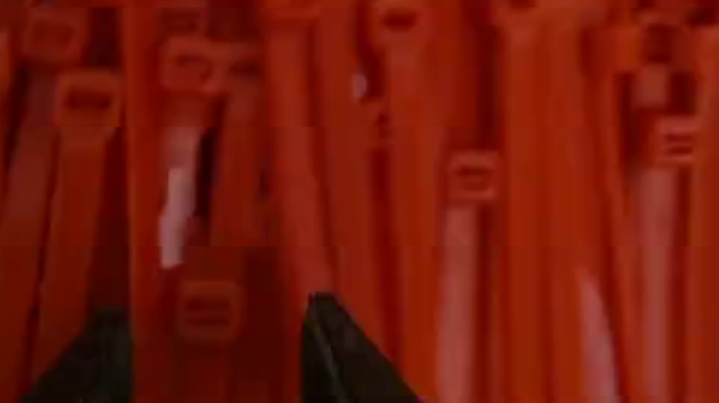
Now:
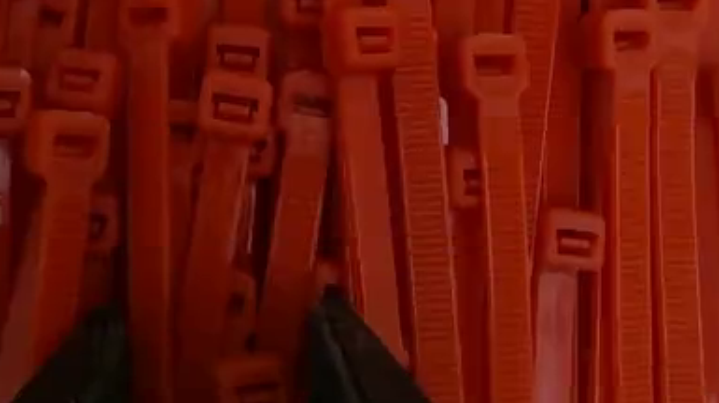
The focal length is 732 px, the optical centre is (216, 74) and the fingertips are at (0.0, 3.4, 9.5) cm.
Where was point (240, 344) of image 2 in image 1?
[194, 268]
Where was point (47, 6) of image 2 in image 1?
out of view
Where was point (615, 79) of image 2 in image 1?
[507, 35]
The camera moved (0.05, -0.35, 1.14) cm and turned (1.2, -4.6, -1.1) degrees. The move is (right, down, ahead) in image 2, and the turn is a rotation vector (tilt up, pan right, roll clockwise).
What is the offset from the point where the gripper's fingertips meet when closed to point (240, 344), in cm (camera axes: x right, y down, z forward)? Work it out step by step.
Match in image 1: (194, 268)
Lens distortion: small
Without the rotation = (194, 268) rotated by (-1.2, 4.6, 1.1) degrees = (249, 285)
Parallax in y = 285 - 344 = -59 px
Pixels from centre = 285 - 74 = 211 px
Depth = (focal length * move down - pixels from centre * move ahead) / parallax = (732 * (-0.35) - 211 * 1.14) / (-59) = (-256.2 - 240.54) / (-59) = -496.74 / (-59) = 8.4 cm
Right of the camera = (x - centre x) * depth / focal length = (240 - 216) * 8.4 / 732 = 0.3 cm
Down from the camera = (y - centre y) * depth / focal length = (344 - 74) * 8.4 / 732 = 3.1 cm
From the fingertips = (right, down, depth) - fingertips = (0.3, 3.1, 8.4) - (0.0, 3.4, 9.5) = (0.3, -0.3, -1.1) cm
If I closed now, would that point be between the fingertips? yes
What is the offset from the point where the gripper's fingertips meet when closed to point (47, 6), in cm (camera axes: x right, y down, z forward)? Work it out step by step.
Match in image 1: out of view, so can't triangulate
Depth by eye ≈ 9.6 cm
Right of the camera = (x - centre x) * depth / focal length = (47 - 216) * 9.6 / 732 = -2.2 cm
Down from the camera = (y - centre y) * depth / focal length = (6 - 74) * 9.6 / 732 = -0.9 cm
From the fingertips = (right, down, depth) - fingertips = (-2.2, -0.9, 9.6) - (0.0, 3.4, 9.5) = (-2.2, -4.3, 0.1) cm
If I closed now, would that point be between the fingertips? no
